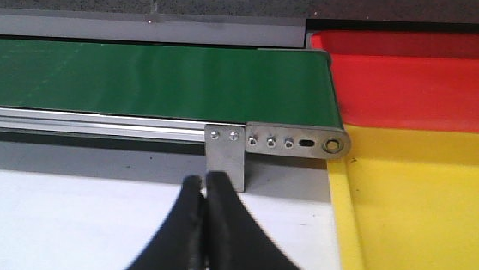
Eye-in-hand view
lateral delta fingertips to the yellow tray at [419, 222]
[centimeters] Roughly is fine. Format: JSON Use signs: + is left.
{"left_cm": -16}
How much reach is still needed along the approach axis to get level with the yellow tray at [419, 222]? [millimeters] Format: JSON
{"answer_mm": 177}
